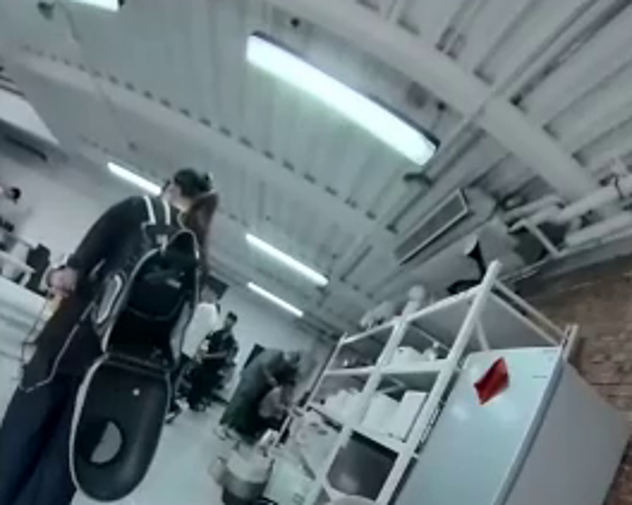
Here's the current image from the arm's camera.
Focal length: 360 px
Q1. What's the range from the camera to the point at (312, 434) in metres? No need to be exact. Answer in JSON.
A1. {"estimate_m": 2.8}

Q2. Please determine how far apart the point at (247, 163) and the point at (515, 125) are. Measure in metres. No need to be exact. Answer in JSON.
A2. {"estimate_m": 2.7}

Q3. Tell me which of the point at (599, 288) and the point at (523, 271) sits nearer to the lens. Answer in JSON.
A3. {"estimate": "point at (599, 288)"}

Q4. What is the depth value of the point at (247, 163) in metres? No need to be exact. Answer in JSON.
A4. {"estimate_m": 4.0}

Q5. Check whether the distance from the camera to the point at (515, 125) is below 1 metre. Answer in JSON.
A5. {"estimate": false}

Q6. Quick check: how far is the point at (190, 489) from the point at (599, 288) in metres? No need to be exact. Answer in JSON.
A6. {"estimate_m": 3.1}

Q7. Depth reading at the point at (190, 489) in metres? No need to be exact. Answer in JSON.
A7. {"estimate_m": 2.2}

